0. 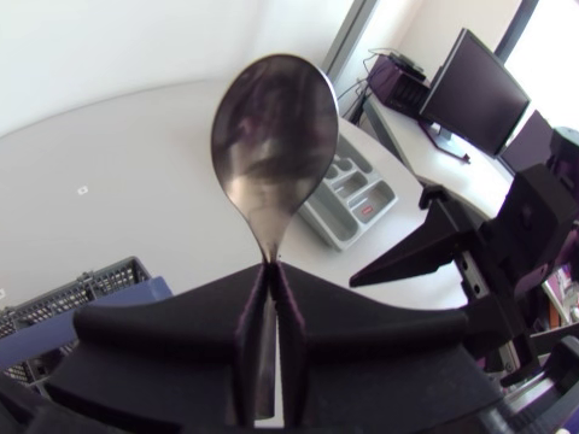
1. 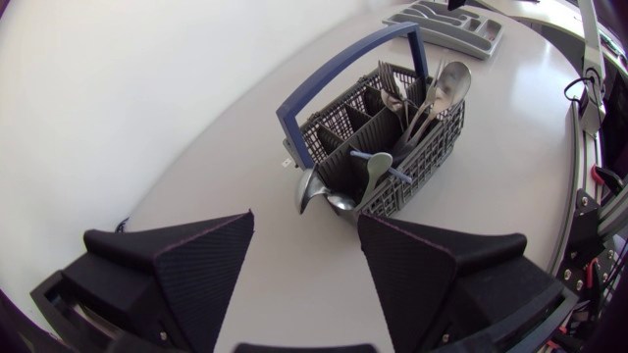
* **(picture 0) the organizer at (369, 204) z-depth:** 25 inches
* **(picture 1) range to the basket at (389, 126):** 11 inches
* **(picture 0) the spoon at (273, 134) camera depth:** 4 inches
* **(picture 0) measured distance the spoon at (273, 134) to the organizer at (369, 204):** 22 inches
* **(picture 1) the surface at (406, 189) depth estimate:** 10 inches
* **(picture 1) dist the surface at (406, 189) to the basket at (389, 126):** 3 inches
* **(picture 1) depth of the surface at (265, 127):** 22 inches
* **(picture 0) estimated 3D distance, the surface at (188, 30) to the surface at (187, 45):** 2 inches
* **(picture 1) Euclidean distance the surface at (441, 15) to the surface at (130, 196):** 50 inches
